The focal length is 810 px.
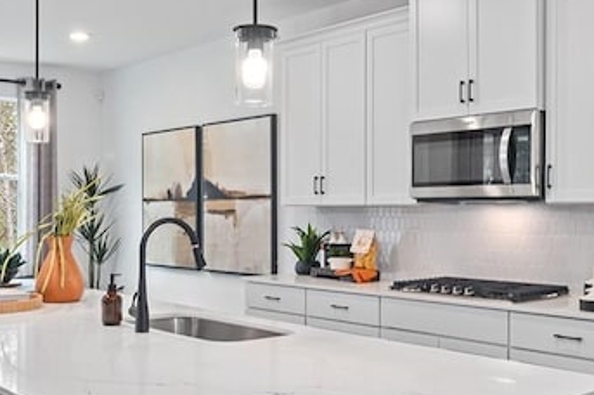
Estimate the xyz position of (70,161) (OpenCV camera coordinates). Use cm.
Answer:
(-212, -33, 743)

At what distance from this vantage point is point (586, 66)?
365 centimetres

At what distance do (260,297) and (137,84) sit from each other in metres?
3.00

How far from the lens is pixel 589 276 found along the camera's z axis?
3.95 m

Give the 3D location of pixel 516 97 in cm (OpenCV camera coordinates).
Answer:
(102, -46, 384)

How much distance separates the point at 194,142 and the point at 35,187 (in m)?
1.70

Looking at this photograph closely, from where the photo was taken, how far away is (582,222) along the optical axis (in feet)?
13.1

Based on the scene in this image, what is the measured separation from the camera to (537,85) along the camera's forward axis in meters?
3.78

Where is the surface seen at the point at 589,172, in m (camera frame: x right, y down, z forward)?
(1.29, -0.11, 3.64)

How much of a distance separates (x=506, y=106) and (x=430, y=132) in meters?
0.45

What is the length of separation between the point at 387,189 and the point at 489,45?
3.36ft

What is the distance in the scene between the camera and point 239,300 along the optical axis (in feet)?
19.6

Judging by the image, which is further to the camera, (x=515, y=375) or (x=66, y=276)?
(x=66, y=276)

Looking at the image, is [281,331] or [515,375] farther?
[281,331]

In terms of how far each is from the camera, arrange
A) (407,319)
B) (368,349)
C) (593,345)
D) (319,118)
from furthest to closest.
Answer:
(319,118)
(407,319)
(593,345)
(368,349)

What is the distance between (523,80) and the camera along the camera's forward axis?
381cm

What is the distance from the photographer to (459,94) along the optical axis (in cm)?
408

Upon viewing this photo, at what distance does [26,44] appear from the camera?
6.34m

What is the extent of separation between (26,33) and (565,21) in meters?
3.96

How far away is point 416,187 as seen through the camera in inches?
169

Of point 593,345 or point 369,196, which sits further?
point 369,196

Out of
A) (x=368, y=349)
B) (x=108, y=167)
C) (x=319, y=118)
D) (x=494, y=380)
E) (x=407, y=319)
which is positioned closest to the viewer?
(x=494, y=380)

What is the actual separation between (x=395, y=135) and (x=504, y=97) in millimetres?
791
